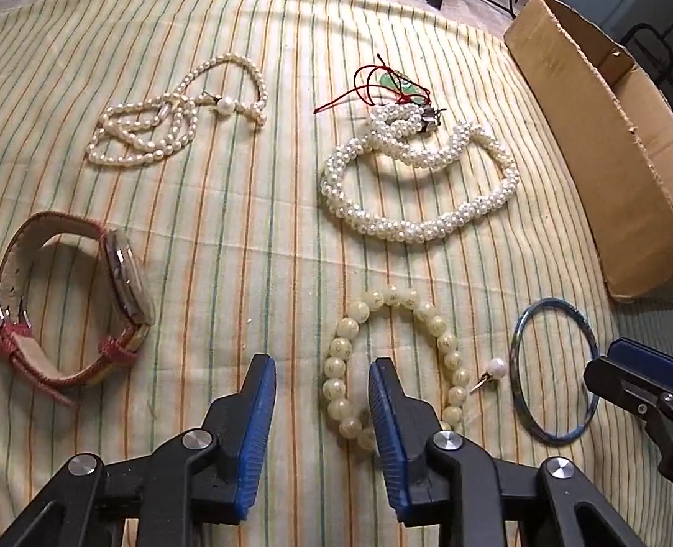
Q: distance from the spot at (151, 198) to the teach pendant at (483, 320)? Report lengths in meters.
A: Not in this picture.
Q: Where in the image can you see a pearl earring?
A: (497, 368)
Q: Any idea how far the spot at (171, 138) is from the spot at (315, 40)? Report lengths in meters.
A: 0.113
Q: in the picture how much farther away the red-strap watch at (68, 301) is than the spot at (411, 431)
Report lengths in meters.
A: 0.029
